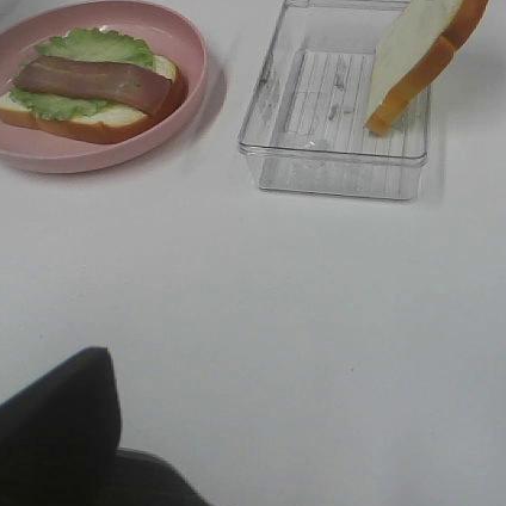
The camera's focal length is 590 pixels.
In a left-to-right mirrored copy of this picture, which half holds the bread slice seen at column 418, row 45: right or left?
left

If you traced a finger across the picture starting from its left side, would it hit the bread slice seen at column 418, row 45 after the bacon seen at column 125, row 84?
yes

Imagine wiping the image blank with a sideways stroke beginning at the left border. Does the bacon seen at column 125, row 84 vanish ahead of the centre point?
yes

